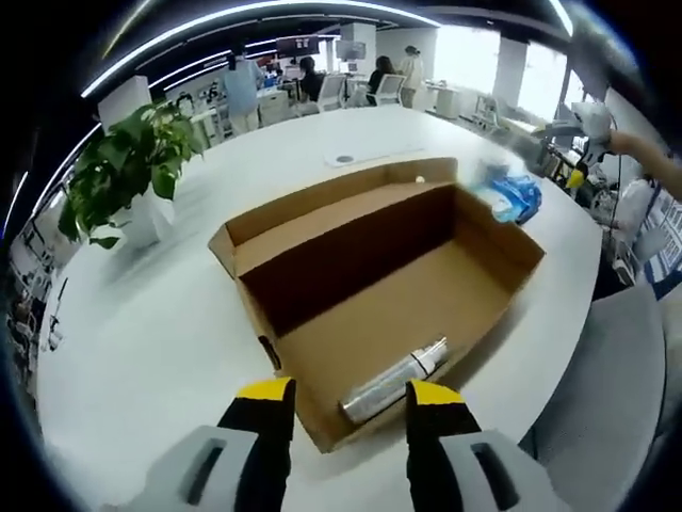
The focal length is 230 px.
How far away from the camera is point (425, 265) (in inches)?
11.42

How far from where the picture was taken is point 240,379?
20.7 centimetres

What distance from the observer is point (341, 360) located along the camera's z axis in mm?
219

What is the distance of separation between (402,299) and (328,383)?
0.416 ft

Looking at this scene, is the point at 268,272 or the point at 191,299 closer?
the point at 268,272

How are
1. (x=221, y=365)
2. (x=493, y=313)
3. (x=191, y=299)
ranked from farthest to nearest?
(x=191, y=299), (x=493, y=313), (x=221, y=365)

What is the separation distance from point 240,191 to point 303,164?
0.16 m

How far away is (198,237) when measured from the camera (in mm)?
347

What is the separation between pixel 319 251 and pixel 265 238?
0.328 ft

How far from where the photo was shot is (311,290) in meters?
0.24

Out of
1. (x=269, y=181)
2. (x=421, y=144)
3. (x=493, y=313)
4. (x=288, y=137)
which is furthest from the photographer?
(x=288, y=137)

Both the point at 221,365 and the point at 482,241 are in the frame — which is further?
the point at 482,241

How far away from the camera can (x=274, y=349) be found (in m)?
0.15

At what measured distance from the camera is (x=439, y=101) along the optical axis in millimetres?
3177

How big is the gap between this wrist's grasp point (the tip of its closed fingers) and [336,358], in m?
0.10

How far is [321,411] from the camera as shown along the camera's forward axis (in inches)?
7.39

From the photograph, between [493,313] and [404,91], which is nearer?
[493,313]

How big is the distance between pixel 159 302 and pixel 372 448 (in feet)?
1.20

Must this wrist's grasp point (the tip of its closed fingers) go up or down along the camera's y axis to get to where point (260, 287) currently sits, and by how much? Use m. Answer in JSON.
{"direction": "up", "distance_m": 0.041}

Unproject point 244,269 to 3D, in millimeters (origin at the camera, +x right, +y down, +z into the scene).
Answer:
(-95, -7, 184)

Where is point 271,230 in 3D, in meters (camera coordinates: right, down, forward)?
(-0.115, -0.067, 0.303)

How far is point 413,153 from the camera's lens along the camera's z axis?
0.52 metres

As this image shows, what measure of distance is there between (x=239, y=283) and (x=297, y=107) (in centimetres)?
274.0

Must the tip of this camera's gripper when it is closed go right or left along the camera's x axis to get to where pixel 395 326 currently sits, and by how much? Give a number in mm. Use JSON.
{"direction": "right", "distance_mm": 51}

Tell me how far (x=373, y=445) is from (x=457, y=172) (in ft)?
1.84

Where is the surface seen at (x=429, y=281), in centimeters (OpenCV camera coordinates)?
(10.0, 0.4, 27.5)

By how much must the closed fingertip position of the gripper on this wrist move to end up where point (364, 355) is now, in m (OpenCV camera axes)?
(0.016, 0.030, 0.097)
